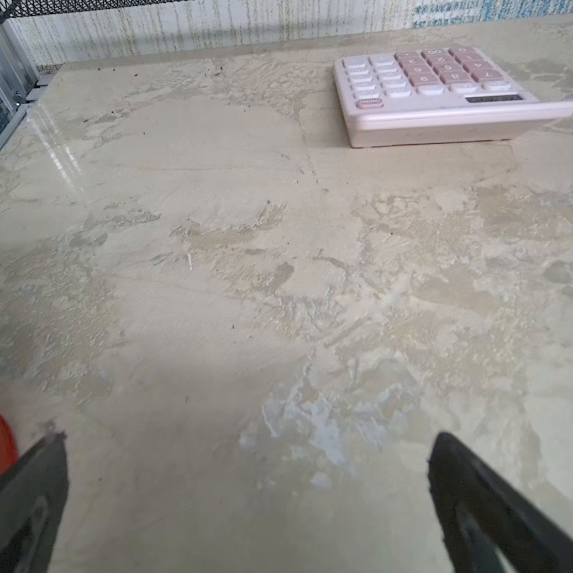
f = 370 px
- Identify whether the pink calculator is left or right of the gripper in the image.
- For the pink calculator, it's right.
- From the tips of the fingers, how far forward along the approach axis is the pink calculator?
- Around 20.1 cm forward.
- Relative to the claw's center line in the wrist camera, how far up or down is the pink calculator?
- About 5.7 cm up.
